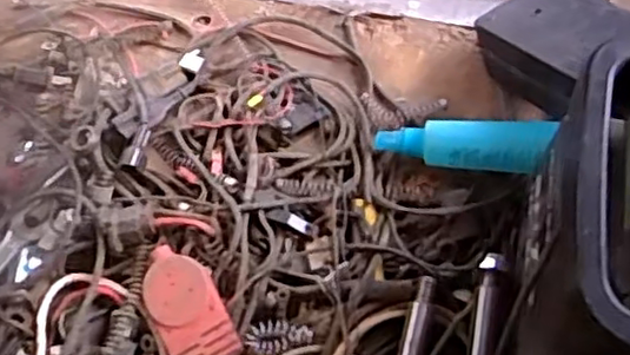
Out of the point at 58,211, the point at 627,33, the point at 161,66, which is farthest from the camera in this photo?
the point at 161,66

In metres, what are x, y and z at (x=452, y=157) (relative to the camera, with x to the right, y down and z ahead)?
(0.106, -0.016, 0.568)

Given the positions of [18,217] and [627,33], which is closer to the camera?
[627,33]

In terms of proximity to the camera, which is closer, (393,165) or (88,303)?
(88,303)

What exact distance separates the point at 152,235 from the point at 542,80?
0.304 meters

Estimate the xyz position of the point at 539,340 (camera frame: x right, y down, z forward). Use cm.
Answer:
(13.0, 9.3, 43.3)

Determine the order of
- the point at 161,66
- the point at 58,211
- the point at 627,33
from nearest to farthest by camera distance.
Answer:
the point at 627,33 → the point at 58,211 → the point at 161,66

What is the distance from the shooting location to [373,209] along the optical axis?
0.577 meters

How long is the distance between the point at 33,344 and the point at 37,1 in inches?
11.70

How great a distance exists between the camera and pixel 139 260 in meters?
0.556

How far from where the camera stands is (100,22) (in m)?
0.655

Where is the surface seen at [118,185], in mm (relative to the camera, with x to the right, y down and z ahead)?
(-146, 5, 580)

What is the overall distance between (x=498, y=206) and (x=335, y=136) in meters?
0.142

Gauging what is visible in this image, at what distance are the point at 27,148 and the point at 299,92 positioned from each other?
8.69 inches

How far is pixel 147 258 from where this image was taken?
0.553 meters

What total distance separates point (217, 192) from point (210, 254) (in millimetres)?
47

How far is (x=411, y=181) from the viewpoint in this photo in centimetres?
59.6

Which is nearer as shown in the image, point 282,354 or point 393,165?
point 282,354

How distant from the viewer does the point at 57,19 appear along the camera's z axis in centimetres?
65.6

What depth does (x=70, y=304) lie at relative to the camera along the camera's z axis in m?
0.542

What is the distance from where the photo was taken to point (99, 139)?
59.0 centimetres

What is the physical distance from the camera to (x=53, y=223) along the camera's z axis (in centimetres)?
56.3

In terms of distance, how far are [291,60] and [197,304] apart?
216 mm
